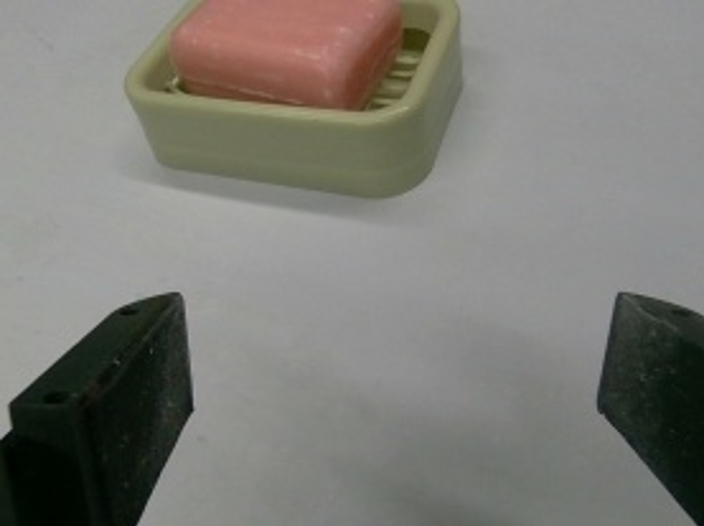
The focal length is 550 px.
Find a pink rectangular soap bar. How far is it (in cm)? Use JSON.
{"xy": [288, 47], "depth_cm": 19.0}
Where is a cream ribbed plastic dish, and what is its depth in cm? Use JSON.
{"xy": [321, 141], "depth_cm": 19.0}
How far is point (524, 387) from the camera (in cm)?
15.7
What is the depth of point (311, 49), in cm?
18.8
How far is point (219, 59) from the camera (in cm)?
19.9
